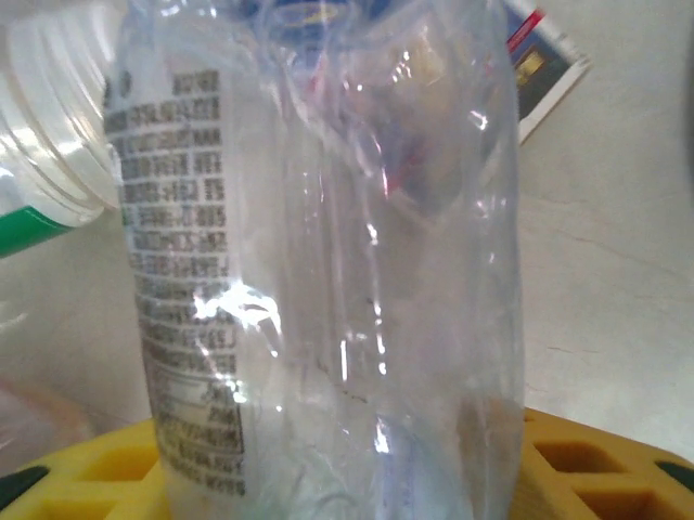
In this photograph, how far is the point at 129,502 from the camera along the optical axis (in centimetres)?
5.5

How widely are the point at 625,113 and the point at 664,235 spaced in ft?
0.130

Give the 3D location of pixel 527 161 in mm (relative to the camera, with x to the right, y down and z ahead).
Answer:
(56, -30, 127)

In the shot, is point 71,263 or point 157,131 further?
point 71,263

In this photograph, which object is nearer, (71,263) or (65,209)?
(65,209)

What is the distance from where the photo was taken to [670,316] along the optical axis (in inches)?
5.23

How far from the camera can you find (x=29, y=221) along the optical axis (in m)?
0.086

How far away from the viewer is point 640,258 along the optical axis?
131 mm

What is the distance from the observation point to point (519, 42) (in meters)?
0.106

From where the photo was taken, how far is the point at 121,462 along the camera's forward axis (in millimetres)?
70

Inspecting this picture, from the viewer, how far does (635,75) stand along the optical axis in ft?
0.415

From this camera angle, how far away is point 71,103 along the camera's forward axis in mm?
78

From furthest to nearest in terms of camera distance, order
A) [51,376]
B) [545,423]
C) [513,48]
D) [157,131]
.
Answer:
[51,376] > [513,48] > [545,423] > [157,131]

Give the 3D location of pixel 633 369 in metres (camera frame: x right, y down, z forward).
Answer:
(0.093, 0.034, 0.134)

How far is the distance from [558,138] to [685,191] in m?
0.043

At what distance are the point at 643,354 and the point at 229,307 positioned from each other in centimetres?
13.7
